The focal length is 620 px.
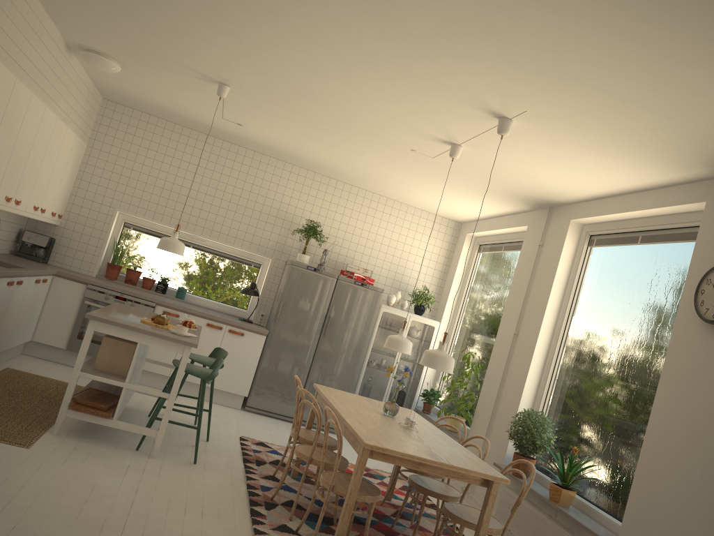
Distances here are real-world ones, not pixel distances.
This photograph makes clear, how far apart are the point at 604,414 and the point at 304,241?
4117 mm

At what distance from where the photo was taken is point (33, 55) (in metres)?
4.70

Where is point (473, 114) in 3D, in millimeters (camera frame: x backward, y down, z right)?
(-4108, -991, 776)

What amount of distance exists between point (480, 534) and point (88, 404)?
2783 millimetres

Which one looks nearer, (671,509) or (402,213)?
(671,509)

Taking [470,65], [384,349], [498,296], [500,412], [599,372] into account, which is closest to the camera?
[470,65]

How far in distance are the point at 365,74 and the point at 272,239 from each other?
3742 mm

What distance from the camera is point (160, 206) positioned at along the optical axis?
23.5 feet

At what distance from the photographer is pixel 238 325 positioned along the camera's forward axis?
6782mm

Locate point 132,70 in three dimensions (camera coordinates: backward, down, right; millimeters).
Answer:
(-5560, -1730, -2022)

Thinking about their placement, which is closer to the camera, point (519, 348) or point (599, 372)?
point (599, 372)

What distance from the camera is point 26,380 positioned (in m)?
5.39

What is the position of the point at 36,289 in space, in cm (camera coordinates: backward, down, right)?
(-593, 25, -307)

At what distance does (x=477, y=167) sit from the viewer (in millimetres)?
5307

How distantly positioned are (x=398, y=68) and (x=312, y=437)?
2.72 meters

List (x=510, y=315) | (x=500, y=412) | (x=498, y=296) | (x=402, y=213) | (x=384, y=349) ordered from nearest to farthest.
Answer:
1. (x=500, y=412)
2. (x=510, y=315)
3. (x=498, y=296)
4. (x=384, y=349)
5. (x=402, y=213)

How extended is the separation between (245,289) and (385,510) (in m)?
3.20

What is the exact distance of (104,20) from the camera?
4.47 m

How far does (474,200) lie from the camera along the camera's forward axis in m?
6.53

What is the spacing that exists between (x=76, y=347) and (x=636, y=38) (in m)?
5.86

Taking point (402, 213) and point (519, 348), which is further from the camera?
point (402, 213)

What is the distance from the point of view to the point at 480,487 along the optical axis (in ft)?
18.2

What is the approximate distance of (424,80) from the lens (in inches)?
150
